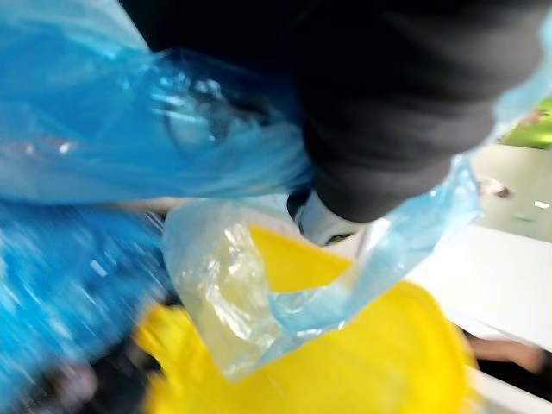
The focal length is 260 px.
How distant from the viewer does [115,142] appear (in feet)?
0.304

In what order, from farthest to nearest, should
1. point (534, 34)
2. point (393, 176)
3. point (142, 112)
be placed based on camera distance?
point (142, 112) → point (393, 176) → point (534, 34)

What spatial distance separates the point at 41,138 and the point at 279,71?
3.75 inches

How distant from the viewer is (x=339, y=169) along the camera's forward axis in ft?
0.205

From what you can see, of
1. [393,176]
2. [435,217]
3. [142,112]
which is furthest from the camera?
[435,217]

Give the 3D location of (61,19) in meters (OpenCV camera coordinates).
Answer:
(-0.070, -0.061, 0.080)

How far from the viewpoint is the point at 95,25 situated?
8.3 centimetres

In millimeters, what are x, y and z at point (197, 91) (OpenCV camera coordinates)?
(-26, -37, 78)

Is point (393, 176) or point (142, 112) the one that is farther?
point (142, 112)

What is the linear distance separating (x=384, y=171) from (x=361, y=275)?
96 mm

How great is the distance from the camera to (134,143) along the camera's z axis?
0.301 ft

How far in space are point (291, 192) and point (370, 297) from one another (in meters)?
0.086

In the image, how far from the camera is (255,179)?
9.5cm

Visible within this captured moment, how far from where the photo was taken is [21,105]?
9.4cm

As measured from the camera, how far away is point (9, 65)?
0.280ft

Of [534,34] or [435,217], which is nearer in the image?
[534,34]

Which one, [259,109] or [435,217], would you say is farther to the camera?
[435,217]

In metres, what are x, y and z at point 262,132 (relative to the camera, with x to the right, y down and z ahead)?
(-0.007, -0.026, 0.083)

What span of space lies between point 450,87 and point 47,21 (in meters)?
0.114

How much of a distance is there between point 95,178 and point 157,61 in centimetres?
5.8

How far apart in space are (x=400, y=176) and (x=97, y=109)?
98 millimetres

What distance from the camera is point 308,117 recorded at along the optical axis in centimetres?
6.3

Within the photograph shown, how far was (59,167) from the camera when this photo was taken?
107 millimetres
